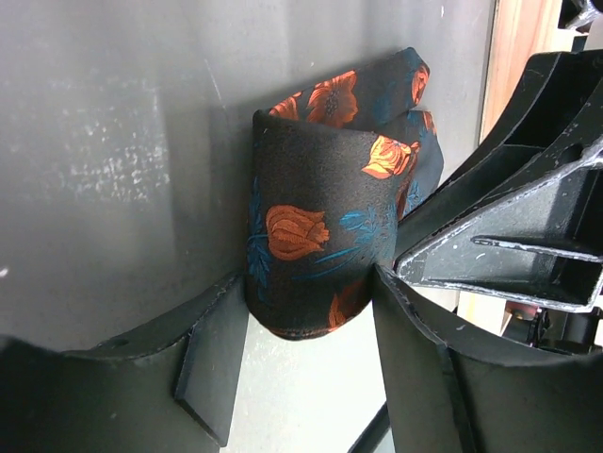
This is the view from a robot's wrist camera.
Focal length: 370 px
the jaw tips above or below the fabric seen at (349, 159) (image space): below
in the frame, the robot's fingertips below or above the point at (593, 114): below
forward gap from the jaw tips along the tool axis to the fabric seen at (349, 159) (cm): 0.9
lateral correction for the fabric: right
